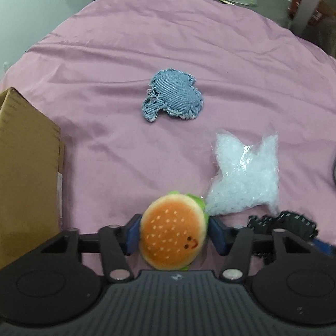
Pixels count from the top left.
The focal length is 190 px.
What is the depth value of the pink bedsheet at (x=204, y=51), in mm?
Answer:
230 mm
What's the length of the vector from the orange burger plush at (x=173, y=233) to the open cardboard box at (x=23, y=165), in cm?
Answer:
11.9 cm
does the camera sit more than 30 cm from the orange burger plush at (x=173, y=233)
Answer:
no
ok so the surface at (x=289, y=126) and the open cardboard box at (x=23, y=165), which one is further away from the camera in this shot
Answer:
the surface at (x=289, y=126)
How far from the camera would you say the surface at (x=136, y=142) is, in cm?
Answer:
18.0 cm
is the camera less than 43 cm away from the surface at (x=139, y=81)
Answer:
yes
